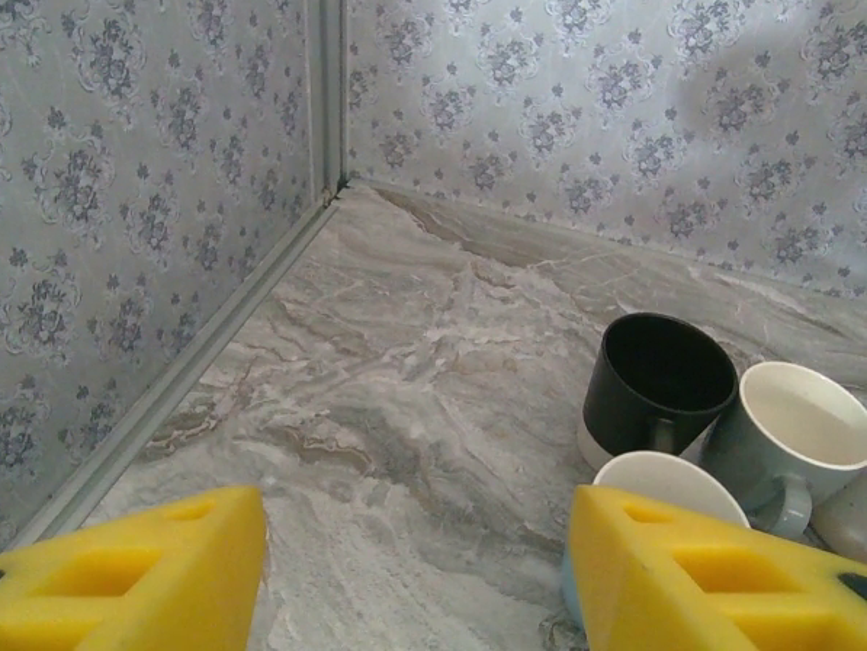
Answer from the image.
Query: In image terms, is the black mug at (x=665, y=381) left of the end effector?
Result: no
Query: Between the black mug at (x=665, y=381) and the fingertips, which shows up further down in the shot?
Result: the fingertips
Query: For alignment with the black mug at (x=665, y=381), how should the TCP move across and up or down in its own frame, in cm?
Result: 18.0 right / 15.5 down
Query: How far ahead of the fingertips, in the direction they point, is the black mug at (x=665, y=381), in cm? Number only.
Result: 27.8
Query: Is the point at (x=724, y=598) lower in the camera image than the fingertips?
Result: yes
